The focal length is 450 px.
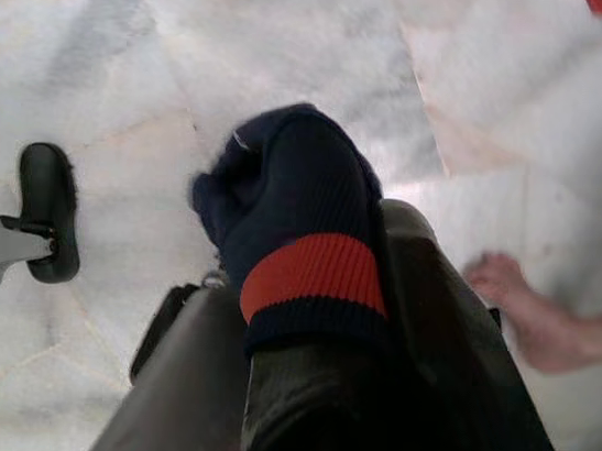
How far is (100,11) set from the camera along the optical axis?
583 mm

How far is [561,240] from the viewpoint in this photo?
677 mm

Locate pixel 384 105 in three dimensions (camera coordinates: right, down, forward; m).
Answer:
(0.116, -0.169, 0.624)

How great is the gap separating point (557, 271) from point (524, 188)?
0.470 ft

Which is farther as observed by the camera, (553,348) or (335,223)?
(553,348)

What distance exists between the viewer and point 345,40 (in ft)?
2.00

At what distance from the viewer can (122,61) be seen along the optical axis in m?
0.59

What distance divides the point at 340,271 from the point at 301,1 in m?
0.62

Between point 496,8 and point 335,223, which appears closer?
point 335,223

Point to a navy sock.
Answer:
(296, 183)

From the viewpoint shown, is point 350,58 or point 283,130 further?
point 350,58

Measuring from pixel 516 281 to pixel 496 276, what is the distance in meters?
0.03

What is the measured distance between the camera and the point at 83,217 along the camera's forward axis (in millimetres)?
618

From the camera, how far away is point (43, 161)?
1.934ft

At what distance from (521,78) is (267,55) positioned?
35.9 centimetres

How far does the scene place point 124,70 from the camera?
0.59m

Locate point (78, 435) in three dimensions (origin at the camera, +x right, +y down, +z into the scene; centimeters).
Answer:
(-33.3, 31.3, 66.2)

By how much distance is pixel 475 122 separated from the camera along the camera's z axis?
2.083 feet
